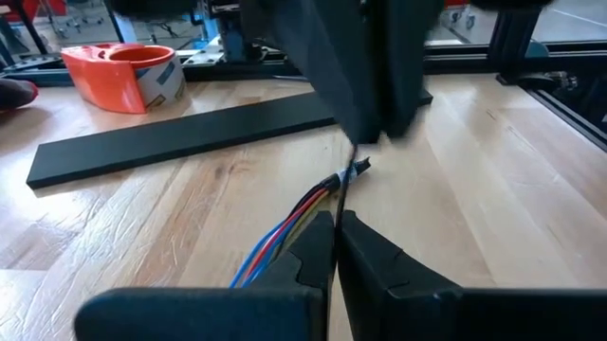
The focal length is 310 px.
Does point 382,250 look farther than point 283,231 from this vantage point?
No

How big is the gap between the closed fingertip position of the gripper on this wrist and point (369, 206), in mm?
114

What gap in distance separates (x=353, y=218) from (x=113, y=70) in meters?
0.366

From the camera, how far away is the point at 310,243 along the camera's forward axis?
7.8cm

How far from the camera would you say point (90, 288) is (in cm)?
17.5

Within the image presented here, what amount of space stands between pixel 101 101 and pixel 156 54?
92 millimetres

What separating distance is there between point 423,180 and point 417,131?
7.7cm

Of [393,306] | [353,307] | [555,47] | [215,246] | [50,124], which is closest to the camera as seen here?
[393,306]

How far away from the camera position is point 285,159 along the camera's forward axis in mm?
271

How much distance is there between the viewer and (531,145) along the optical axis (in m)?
0.268

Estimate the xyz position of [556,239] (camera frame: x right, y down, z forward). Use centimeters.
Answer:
(15.3, 4.1, 18.6)

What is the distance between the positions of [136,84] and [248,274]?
288 millimetres

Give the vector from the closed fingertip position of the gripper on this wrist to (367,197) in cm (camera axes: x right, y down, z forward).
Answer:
(3.5, -0.1, 11.6)

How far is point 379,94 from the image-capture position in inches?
2.83

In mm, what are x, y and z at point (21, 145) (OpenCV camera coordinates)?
(-303, -29, 324)

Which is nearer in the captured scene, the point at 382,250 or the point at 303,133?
the point at 382,250

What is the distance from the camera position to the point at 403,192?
0.227 meters

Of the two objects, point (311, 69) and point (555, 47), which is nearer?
point (311, 69)

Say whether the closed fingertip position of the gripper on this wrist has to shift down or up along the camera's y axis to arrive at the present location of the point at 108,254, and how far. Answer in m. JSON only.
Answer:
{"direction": "down", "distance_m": 0.033}

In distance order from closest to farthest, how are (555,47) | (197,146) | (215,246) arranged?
(215,246), (197,146), (555,47)

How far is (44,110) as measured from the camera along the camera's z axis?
15.77 inches

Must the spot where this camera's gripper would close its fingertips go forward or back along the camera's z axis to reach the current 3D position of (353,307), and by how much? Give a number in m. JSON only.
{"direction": "back", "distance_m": 0.027}

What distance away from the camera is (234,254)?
190 mm

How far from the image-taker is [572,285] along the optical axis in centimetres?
16.0

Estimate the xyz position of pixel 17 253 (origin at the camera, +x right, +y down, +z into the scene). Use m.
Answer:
(-0.190, 0.053, 0.200)

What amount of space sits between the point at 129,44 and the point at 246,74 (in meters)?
0.156

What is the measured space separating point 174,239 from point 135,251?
2.4cm
